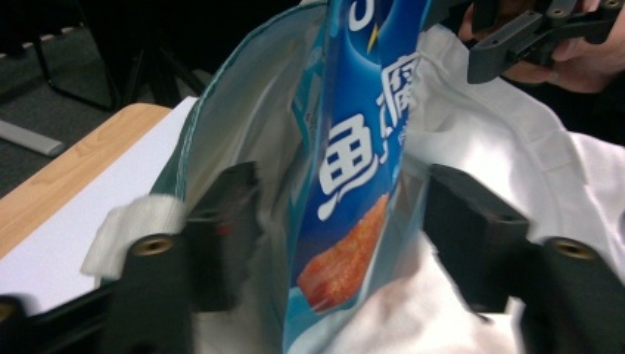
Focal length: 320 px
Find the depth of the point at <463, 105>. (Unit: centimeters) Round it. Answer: Its depth is about 26 cm.
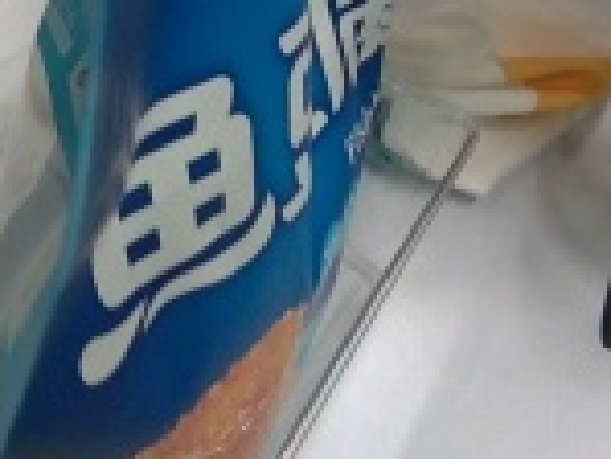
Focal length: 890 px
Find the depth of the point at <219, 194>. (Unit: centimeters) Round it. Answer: Its depth is about 13 cm.
